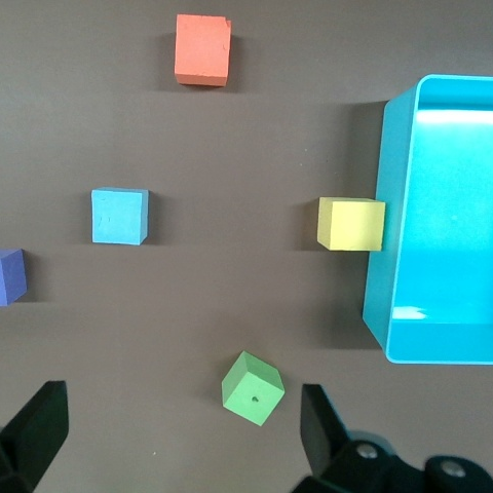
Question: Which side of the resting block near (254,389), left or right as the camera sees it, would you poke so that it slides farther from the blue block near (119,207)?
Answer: left

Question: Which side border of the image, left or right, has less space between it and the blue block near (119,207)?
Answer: left

